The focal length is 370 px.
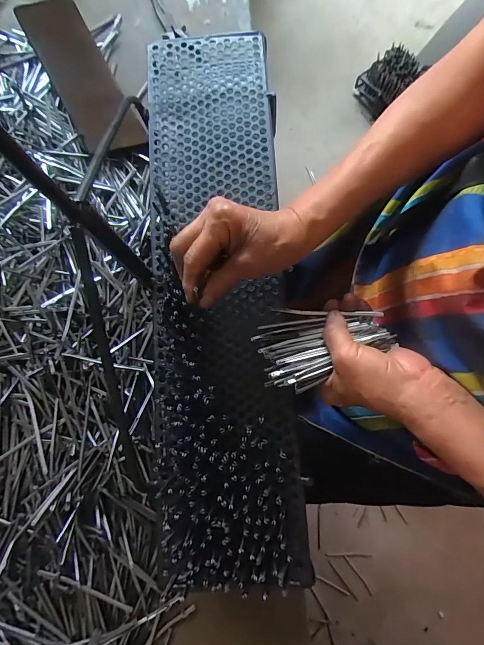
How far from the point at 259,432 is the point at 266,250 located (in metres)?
0.178

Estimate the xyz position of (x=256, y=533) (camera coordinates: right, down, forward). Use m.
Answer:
(0.013, 0.177, 0.306)

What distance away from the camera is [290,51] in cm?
109.9

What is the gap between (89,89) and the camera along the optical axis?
0.513 meters

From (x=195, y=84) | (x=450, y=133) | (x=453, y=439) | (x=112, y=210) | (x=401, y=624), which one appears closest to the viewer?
(x=453, y=439)

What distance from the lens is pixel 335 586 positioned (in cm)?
84.9

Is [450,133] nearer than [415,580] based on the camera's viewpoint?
Yes

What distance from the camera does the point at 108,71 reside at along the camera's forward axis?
530mm

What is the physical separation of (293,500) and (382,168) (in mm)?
308

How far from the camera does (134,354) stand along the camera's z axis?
0.438 m

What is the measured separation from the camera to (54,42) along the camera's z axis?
51.1 cm

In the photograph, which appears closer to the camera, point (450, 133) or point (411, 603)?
point (450, 133)

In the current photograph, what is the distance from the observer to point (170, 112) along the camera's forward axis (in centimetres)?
43.5

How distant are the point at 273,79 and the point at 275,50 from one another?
79 millimetres

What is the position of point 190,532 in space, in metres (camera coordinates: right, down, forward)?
(-0.045, 0.185, 0.321)

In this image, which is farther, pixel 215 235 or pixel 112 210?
pixel 112 210

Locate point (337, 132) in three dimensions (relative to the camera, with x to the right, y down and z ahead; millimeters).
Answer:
(280, -560, 1077)

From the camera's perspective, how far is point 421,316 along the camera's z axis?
32.6 cm

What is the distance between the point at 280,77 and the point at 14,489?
1214 millimetres

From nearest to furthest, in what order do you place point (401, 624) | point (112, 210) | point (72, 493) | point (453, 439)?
point (453, 439)
point (72, 493)
point (112, 210)
point (401, 624)

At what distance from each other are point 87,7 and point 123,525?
709 millimetres

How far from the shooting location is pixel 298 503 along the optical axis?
1.135 feet

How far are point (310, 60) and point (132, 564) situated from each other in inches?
51.78
